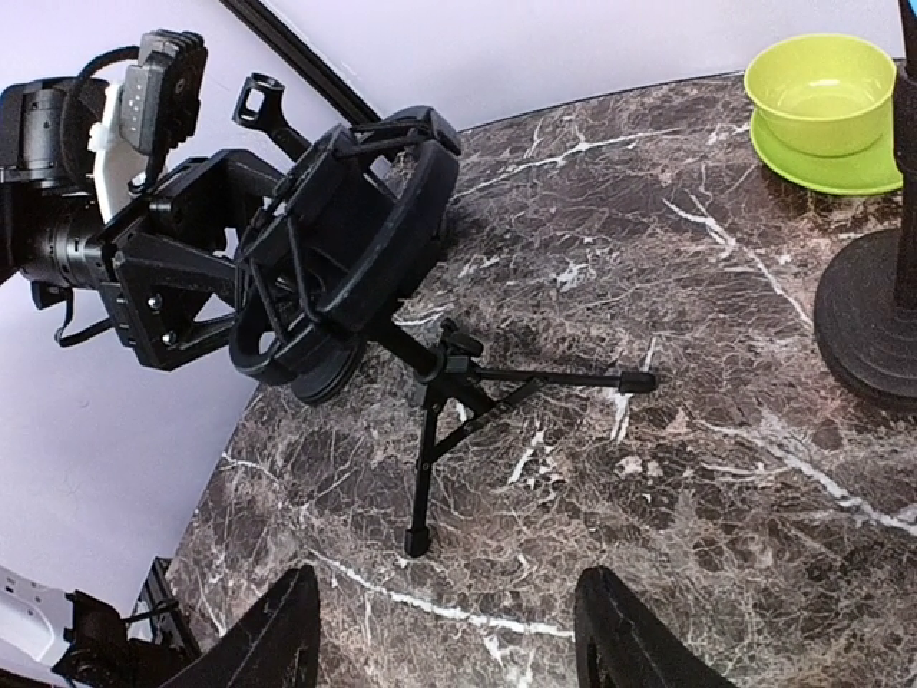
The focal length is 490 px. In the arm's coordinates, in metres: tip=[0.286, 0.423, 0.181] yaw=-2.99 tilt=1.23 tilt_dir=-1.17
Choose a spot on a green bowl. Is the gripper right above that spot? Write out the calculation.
Green bowl: pixel (820, 86)
Spot straight below the gripper: (652, 632)
Offset right in the picture ≈ 0.247 m
Offset up in the picture ≈ 0.292 m
Picture right, in the arm's axes = (cos(yaw), sin(yaw)) = (cos(-2.99), sin(-2.99)) = (-0.989, -0.151)
Picture up, in the arm's axes = (-sin(yaw), cos(yaw)) = (0.151, -0.989)
Move = offset right · picture right + offset up · picture up = 0.247 · (-0.989, -0.151) + 0.292 · (0.151, -0.989) = (-0.200, -0.326) m
Goal = tip + move = (0.286, 0.423) + (-0.200, -0.326) = (0.086, 0.097) m
Distance to move = √((-0.200)² + (-0.326)²) = 0.382 m
Lined up (within 0.02 m)? 0.382 ≥ 0.02, so no
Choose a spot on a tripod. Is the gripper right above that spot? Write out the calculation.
Tripod: pixel (447, 371)
Spot straight below the gripper: (652, 632)
Offset right in the picture ≈ -0.071 m
Offset up in the picture ≈ 0.151 m
Picture right, in the arm's axes = (cos(yaw), sin(yaw)) = (cos(-2.99), sin(-2.99)) = (-0.989, -0.151)
Picture up, in the arm's axes = (-sin(yaw), cos(yaw)) = (0.151, -0.989)
Move = offset right · picture right + offset up · picture up = -0.071 · (-0.989, -0.151) + 0.151 · (0.151, -0.989) = (0.093, -0.139) m
Goal = tip + move = (0.286, 0.423) + (0.093, -0.139) = (0.379, 0.284) m
Distance to move = √(0.093² + (-0.139)²) = 0.167 m
Lined up (within 0.02 m)? 0.167 ≥ 0.02, so no
